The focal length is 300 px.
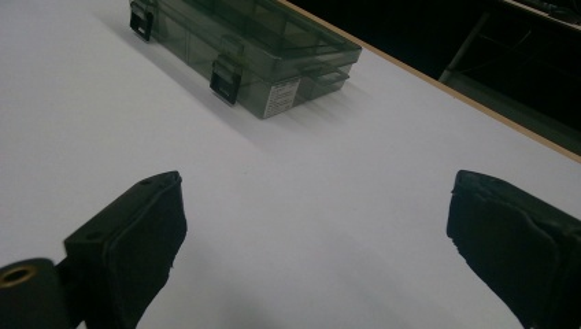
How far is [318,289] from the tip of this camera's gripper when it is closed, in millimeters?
62

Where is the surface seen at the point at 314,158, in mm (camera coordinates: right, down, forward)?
(18, -5, 218)

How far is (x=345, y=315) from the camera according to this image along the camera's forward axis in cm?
13.9

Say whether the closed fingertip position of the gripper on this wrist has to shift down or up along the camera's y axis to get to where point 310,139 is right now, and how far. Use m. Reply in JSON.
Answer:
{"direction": "up", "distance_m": 0.029}

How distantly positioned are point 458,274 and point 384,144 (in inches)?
4.72

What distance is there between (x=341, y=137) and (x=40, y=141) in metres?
0.201

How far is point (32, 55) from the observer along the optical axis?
218 millimetres

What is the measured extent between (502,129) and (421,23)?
179.1 cm

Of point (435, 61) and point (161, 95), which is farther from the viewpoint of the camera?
point (435, 61)

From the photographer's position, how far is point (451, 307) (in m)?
0.158

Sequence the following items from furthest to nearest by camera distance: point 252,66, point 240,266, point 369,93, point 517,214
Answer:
1. point 369,93
2. point 252,66
3. point 240,266
4. point 517,214

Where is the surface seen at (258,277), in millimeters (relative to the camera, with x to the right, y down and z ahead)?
(-15, 53, 141)

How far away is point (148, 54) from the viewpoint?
26.5cm

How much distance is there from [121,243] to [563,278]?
3.46 inches

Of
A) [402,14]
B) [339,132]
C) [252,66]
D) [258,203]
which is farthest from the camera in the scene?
[402,14]

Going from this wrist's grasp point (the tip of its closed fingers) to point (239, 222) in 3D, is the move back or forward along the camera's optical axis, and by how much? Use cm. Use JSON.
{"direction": "forward", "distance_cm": 4.8}

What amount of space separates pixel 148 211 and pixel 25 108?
17.1cm

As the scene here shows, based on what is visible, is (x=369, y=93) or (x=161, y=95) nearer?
(x=161, y=95)

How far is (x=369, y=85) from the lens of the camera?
13.67 inches

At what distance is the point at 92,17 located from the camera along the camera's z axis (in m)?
0.288

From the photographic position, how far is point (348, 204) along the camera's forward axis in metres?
0.194

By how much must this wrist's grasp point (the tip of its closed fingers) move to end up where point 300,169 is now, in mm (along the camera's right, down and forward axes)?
(-1, -6, 94)

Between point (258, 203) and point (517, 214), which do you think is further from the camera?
point (258, 203)

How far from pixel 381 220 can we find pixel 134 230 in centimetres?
15.9

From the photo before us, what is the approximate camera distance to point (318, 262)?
0.156 m

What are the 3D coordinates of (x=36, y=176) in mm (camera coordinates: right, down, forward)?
(-126, 5, 147)

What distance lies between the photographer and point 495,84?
1614 millimetres
